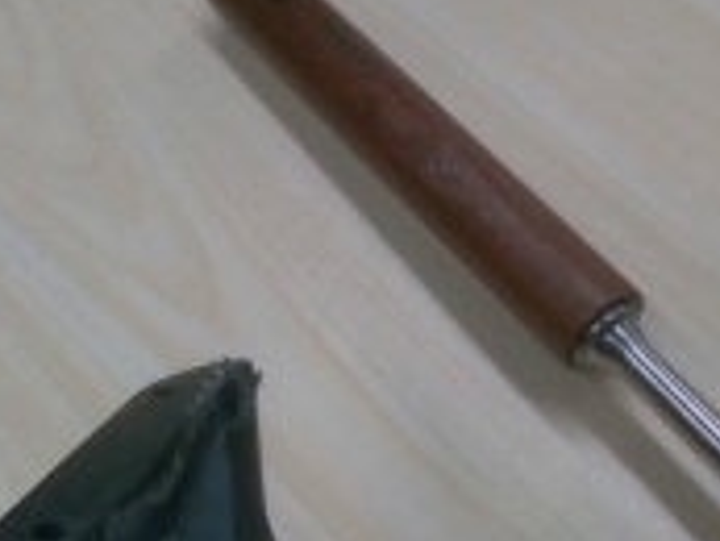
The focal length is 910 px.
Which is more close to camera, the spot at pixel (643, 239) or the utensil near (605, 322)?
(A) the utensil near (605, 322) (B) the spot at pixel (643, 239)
(A) the utensil near (605, 322)

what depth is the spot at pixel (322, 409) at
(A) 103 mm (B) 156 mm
(B) 156 mm

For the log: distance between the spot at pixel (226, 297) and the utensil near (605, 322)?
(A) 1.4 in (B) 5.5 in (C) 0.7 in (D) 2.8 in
(D) 2.8 in

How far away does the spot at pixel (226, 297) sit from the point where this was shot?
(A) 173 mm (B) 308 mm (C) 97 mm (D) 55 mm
(A) 173 mm

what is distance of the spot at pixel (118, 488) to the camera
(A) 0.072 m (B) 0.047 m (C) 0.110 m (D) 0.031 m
(A) 0.072 m

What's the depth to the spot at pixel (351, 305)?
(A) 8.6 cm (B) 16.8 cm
(B) 16.8 cm

